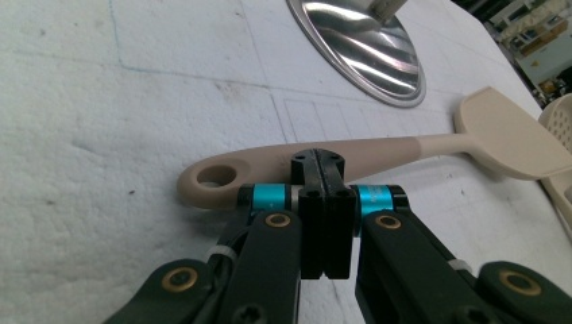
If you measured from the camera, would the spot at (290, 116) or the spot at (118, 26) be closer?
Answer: Closer: the spot at (118, 26)
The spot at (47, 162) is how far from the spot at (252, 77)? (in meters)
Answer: approx 0.089 metres
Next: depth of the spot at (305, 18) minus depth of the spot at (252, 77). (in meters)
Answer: 0.048 metres farther.
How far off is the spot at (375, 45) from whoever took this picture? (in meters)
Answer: Estimated at 0.224 metres.
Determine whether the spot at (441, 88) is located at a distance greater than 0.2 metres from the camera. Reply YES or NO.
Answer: YES.
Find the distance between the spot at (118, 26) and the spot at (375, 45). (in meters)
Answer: About 0.178 metres.
